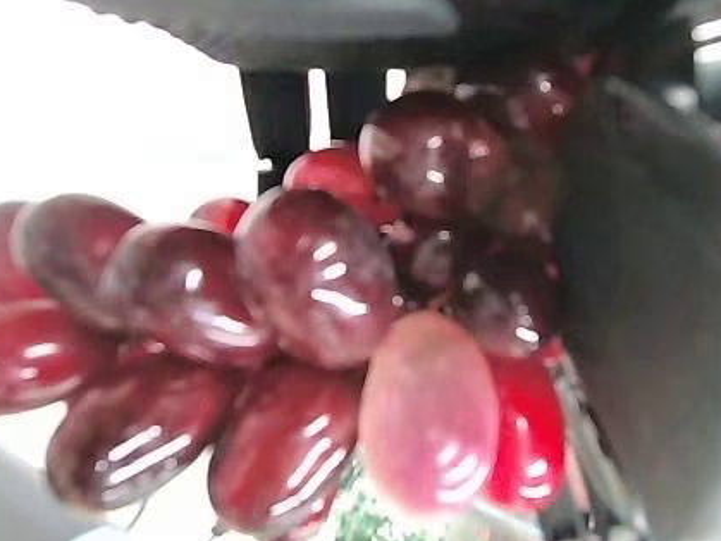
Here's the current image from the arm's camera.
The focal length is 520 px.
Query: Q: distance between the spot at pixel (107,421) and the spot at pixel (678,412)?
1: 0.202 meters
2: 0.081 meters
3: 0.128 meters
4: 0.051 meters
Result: 2
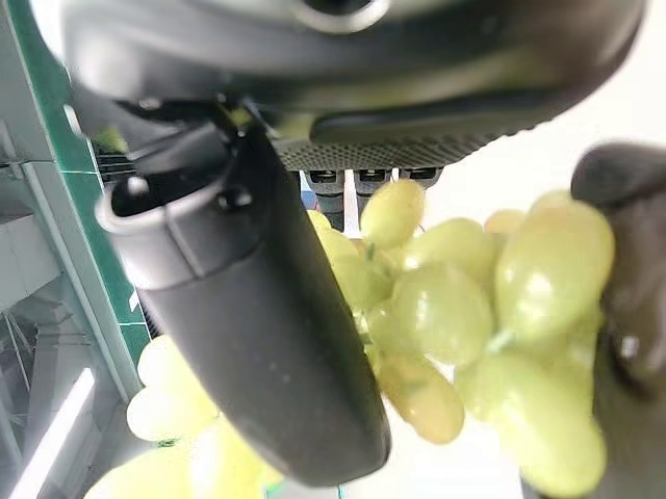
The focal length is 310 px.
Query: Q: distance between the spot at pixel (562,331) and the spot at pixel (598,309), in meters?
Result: 0.010 meters
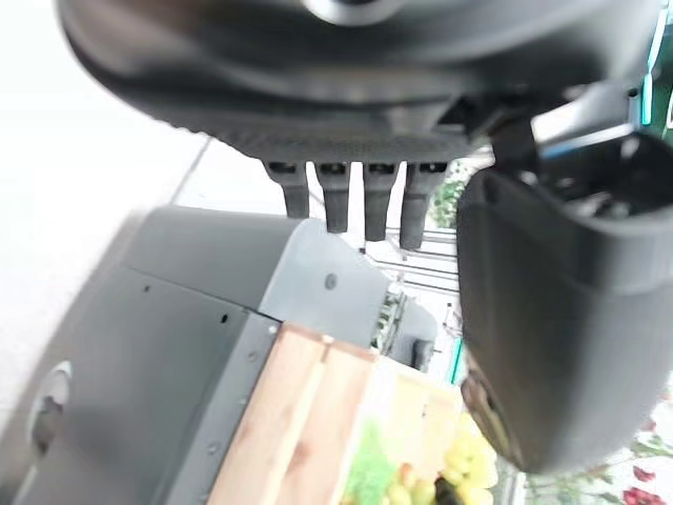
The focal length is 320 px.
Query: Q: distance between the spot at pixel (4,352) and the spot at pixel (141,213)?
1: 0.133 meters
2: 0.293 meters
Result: 2
